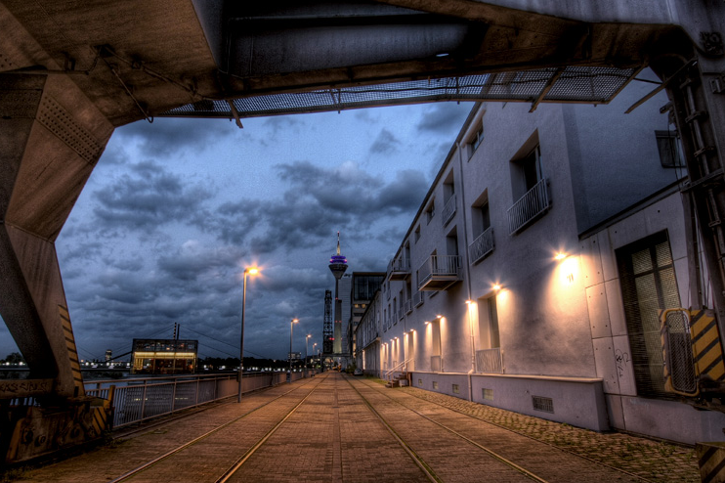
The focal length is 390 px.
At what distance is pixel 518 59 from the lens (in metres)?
7.28

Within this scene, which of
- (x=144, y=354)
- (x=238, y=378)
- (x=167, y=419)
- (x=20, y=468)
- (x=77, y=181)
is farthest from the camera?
(x=144, y=354)

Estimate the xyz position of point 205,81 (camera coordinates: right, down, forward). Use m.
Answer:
(-2.88, -2.90, 7.09)

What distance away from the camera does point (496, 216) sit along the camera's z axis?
54.0 ft

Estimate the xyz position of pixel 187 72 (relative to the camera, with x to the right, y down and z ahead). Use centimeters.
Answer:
(-308, -294, 678)

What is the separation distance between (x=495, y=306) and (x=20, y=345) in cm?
1613

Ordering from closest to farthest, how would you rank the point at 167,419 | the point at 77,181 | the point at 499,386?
the point at 77,181
the point at 167,419
the point at 499,386

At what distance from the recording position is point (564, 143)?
1172cm

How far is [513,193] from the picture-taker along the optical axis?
1500cm

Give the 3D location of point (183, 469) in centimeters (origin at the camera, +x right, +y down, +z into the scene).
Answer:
(-307, 391, 627)

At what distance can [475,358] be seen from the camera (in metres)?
17.7

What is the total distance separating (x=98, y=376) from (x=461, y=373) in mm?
74124

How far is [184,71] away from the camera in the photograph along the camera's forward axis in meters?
6.74

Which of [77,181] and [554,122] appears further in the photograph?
[554,122]

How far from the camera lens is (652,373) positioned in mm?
8608

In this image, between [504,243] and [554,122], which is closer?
[554,122]

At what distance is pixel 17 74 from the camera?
5826 mm

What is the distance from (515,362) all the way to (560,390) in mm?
3049

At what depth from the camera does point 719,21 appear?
6.52 m

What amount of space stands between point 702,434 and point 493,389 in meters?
8.63

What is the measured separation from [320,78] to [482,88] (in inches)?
133

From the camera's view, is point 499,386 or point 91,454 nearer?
point 91,454

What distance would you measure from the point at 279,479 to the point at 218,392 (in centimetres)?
1404
